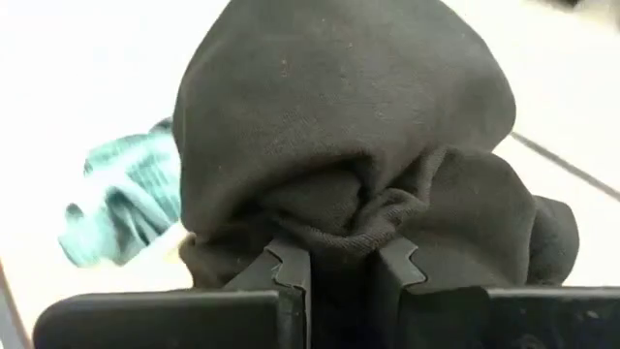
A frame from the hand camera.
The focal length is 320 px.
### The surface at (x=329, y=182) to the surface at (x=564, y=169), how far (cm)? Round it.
54 centimetres

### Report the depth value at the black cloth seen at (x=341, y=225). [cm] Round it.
8 centimetres

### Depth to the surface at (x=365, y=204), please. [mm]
89 millimetres

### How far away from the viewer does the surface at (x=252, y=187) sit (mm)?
88 millimetres

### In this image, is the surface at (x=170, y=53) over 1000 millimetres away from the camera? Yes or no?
no

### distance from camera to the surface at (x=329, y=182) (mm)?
86 millimetres

